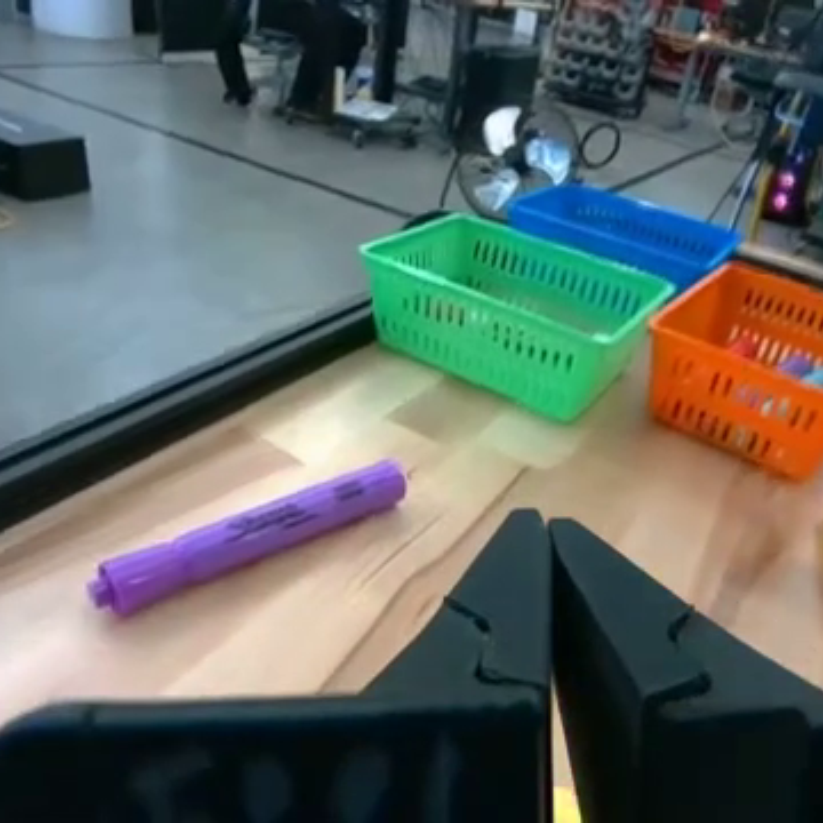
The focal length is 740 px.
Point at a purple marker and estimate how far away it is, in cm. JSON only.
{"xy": [142, 574], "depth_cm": 24.0}
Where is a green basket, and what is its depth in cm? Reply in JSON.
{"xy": [504, 307], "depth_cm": 36.5}
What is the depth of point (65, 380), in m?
1.790
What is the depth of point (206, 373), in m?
0.344
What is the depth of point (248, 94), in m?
4.122
